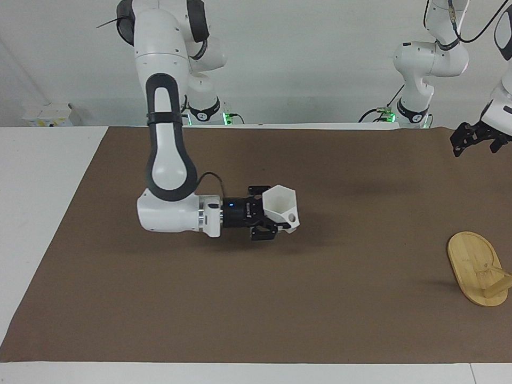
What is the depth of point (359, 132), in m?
1.247
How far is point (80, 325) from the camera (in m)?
0.822
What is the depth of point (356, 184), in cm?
109.9
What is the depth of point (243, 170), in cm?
112.6
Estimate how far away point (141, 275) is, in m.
0.901
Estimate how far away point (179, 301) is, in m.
0.861
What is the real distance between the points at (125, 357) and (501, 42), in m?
1.037
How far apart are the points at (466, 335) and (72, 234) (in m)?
1.123
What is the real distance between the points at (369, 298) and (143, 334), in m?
0.580
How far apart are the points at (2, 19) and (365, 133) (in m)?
1.693
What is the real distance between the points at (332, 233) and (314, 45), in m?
1.063
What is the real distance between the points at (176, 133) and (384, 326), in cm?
67.4
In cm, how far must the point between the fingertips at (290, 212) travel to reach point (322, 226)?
19.1
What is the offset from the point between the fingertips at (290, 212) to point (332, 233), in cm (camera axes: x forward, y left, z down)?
14.9, -11.9, 7.3
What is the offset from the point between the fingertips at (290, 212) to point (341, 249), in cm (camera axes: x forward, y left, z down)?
11.8, -14.4, 11.8
